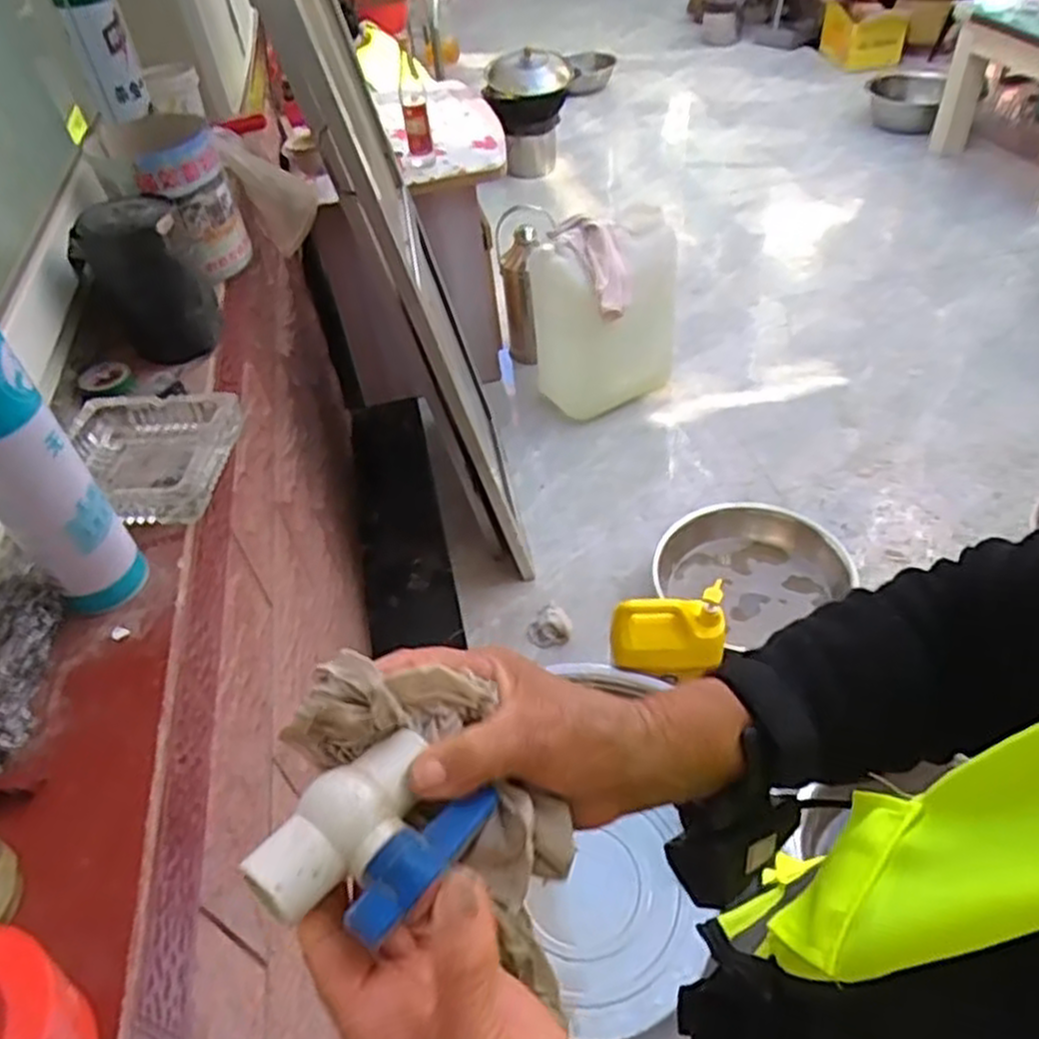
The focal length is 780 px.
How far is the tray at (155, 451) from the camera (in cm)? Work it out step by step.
Edge pixels: (68, 432), (240, 432)
Real span ~ 15.3 cm
Span in the image = 240 - 68 = 172 px
Distance = focal length * real span / span in the image = 780 * 15.3 / 172 = 69.4 cm
